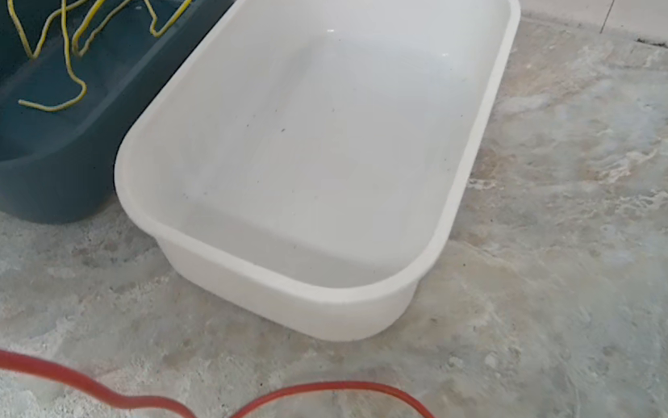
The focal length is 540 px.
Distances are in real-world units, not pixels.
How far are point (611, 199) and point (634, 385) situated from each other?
0.100 m

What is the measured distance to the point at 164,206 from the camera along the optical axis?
11.54 inches

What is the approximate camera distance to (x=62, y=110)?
0.364 m

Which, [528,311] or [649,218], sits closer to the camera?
[528,311]

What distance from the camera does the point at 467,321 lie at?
0.283m

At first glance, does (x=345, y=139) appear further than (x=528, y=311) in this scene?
Yes

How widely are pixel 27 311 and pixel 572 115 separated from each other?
0.343m

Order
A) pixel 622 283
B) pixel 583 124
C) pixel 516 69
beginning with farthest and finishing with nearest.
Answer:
pixel 516 69, pixel 583 124, pixel 622 283

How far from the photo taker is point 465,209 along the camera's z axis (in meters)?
0.321

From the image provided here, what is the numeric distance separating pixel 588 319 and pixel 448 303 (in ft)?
0.213

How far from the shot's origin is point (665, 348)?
0.913ft

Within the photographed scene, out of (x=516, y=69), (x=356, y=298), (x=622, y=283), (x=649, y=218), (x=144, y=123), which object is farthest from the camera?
(x=516, y=69)

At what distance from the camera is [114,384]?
26.2 centimetres

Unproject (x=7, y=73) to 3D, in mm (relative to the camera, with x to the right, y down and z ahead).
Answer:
(-247, -95, 376)

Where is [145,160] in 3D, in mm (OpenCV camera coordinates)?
(-100, -24, 272)

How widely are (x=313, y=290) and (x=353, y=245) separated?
0.089 metres

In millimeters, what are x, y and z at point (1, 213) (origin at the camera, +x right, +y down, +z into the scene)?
(-211, 3, 320)

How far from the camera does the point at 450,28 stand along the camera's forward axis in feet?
1.217

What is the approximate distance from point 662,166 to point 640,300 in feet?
0.295

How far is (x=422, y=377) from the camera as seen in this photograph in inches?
10.53

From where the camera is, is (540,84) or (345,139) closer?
(345,139)

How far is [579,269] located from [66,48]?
1.216ft

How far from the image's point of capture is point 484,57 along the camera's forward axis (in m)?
0.345
